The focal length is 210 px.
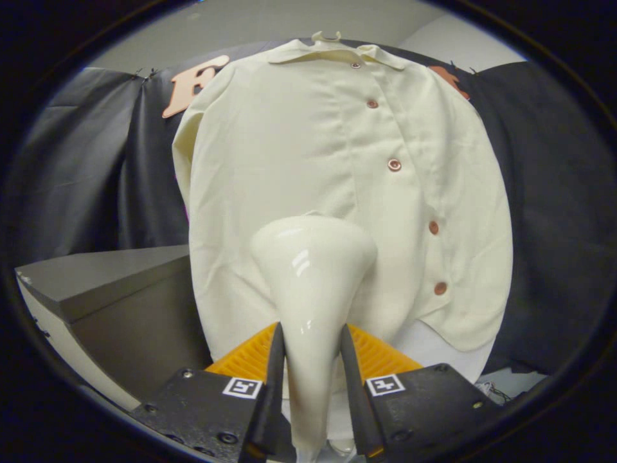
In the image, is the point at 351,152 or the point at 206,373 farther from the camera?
the point at 351,152

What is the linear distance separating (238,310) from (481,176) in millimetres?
338

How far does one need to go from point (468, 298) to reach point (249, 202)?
271 mm

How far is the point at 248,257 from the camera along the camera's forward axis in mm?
182

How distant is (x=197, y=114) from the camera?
0.634ft

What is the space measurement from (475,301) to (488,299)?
0.026 m

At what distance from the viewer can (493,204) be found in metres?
0.195

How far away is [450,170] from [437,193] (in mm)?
45

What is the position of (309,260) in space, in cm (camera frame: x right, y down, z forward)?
(0.1, 2.3, 14.4)

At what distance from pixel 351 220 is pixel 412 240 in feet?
0.207

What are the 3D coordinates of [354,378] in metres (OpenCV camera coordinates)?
(0.020, 0.077, 0.072)

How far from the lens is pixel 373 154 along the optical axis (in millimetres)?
194

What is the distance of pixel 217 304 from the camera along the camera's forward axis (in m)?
0.169

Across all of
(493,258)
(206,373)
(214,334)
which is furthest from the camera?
(493,258)

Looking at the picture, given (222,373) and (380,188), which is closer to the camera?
(222,373)

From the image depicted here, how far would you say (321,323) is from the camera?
0.406 ft

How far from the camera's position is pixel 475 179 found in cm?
19.9

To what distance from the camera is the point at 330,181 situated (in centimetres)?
19.0

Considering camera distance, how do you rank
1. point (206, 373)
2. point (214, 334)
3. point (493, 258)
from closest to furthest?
point (206, 373)
point (214, 334)
point (493, 258)

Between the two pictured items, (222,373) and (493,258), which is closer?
(222,373)

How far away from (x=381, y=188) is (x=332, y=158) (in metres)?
0.057

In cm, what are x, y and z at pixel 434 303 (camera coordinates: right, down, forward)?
(13.4, 8.6, 18.3)

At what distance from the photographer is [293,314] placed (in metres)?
0.130
